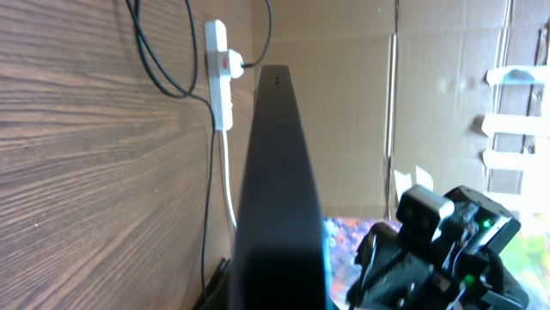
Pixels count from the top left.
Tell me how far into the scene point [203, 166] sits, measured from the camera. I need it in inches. 20.1 inches
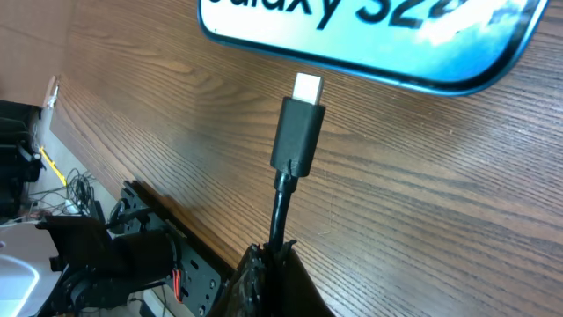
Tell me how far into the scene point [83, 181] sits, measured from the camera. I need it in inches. 100.6 inches
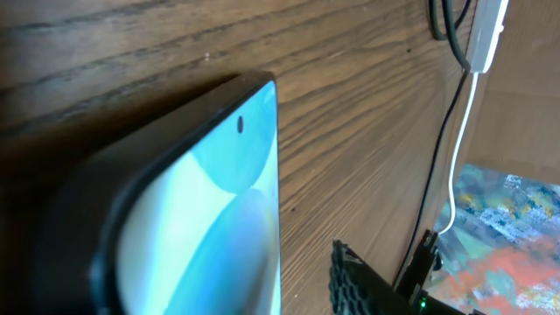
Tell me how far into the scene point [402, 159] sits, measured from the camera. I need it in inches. 10.0 inches
